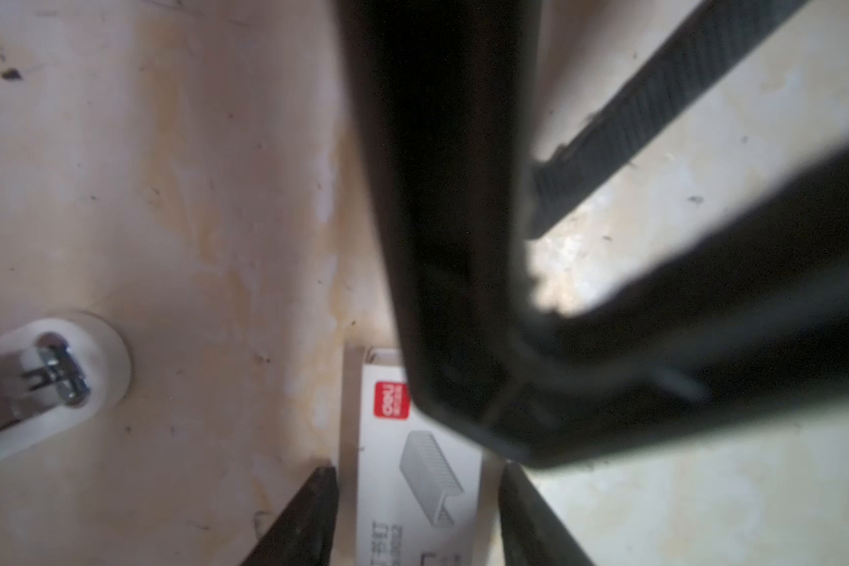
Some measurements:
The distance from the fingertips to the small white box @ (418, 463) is 0.6 inches.
